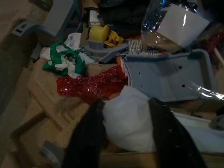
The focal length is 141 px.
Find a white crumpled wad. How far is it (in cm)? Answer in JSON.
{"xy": [129, 121], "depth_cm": 9.4}
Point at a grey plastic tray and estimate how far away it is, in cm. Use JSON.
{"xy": [168, 78], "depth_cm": 14.7}
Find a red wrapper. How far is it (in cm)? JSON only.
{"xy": [89, 85], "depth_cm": 14.2}
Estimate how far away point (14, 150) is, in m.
0.127
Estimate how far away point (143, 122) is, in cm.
9.4
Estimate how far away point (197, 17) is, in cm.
11.3
